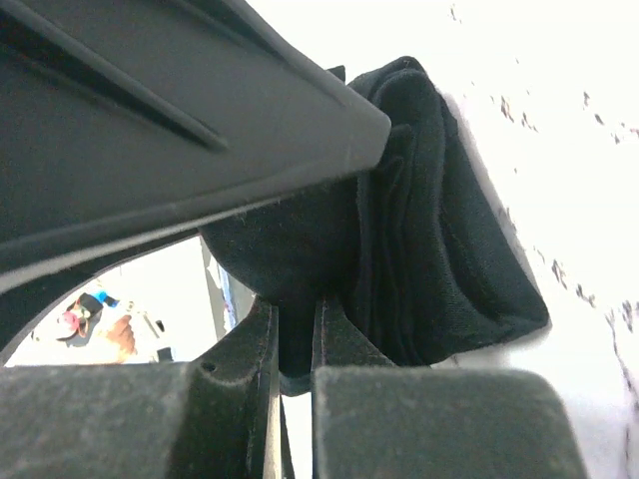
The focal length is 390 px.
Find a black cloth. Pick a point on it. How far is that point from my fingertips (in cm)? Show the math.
Where the fingertips would meet: pixel (306, 293), depth ~ 14.9 cm
Black cloth: pixel (402, 239), depth ~ 11.7 cm
Ahead = object depth - fingertip depth = 11.7 - 14.9 = -3.2 cm
Right of the fingertips ~ 3.0 cm
Down from the fingertips ~ -2.0 cm
Total distance = sqrt(ahead**2 + right**2 + down**2) = sqrt((-3.2)**2 + 3.0**2 + (-2.0)**2) = 4.8 cm
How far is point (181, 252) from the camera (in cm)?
48.9
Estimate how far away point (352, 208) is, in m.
0.119
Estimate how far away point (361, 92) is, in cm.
11.7
